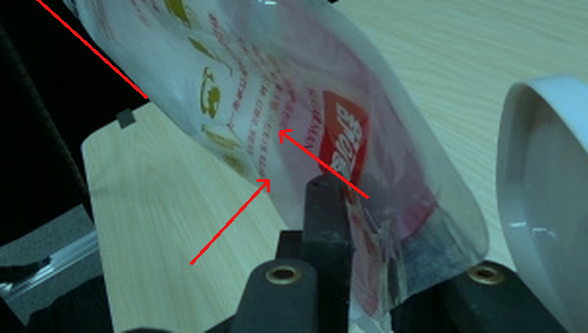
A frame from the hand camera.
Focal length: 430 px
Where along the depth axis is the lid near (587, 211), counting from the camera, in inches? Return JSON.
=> {"answer_in": 4.6}
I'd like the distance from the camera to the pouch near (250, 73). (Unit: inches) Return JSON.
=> {"answer_in": 4.7}
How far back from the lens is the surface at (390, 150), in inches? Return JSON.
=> {"answer_in": 3.4}
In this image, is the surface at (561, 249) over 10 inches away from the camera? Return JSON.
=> {"answer": false}
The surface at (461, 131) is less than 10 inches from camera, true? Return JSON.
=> {"answer": false}
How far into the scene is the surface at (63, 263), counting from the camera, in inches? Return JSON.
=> {"answer_in": 53.1}
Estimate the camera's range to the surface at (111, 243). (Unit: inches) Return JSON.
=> {"answer_in": 16.2}
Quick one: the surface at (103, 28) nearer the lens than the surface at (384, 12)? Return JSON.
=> {"answer": true}
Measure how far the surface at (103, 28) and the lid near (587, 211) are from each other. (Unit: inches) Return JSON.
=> {"answer_in": 6.8}
